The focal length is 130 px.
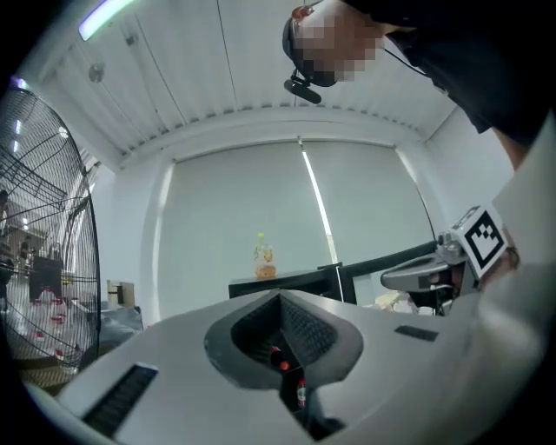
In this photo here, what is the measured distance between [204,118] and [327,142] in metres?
1.912

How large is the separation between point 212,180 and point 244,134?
31.62 inches

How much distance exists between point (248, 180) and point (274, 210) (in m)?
0.531

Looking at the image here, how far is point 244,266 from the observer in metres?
1.224

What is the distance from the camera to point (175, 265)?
1.211m

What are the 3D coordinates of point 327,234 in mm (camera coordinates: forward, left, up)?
(1320, -520, -103)

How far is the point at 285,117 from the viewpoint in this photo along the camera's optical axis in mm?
1523

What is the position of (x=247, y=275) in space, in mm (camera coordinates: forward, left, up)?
(1195, 292, -496)

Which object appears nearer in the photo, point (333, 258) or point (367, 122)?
point (333, 258)

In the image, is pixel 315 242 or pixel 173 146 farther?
pixel 173 146

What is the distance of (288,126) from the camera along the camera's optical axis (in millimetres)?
1603

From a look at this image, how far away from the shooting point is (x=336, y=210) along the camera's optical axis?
141.3 centimetres

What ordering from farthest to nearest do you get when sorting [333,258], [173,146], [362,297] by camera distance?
[173,146], [333,258], [362,297]

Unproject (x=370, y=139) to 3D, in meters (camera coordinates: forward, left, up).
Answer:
(1.769, -1.629, 1.492)

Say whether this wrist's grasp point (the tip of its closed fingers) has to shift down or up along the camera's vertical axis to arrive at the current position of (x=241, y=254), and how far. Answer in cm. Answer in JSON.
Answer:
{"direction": "down", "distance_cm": 24.3}

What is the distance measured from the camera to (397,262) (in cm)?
38.4

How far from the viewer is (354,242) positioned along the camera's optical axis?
1.303 m

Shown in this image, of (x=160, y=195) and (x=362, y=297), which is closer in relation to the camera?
(x=362, y=297)

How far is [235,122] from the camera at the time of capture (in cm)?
148.3

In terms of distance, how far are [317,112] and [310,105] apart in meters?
0.160

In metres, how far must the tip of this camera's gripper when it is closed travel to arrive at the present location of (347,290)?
0.453

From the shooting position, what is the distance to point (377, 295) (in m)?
0.413

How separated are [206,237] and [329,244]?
4.294ft

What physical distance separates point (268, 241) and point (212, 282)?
0.710 m

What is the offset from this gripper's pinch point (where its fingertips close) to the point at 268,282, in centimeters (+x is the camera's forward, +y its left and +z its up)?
(30.7, 4.0, -14.0)

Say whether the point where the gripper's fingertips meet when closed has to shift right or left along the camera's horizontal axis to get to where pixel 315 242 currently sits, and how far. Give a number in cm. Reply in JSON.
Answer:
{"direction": "right", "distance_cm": 38.1}

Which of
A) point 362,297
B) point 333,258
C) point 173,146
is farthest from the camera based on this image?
point 173,146
